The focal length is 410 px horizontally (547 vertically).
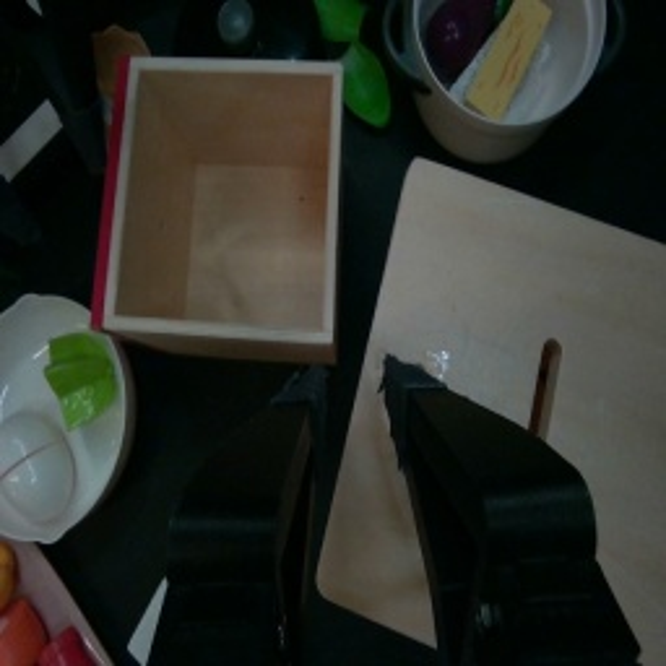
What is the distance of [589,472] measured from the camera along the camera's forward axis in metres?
0.166

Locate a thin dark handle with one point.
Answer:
(545, 391)

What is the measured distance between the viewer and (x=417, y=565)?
6.59 inches

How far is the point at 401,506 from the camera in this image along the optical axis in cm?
17.1
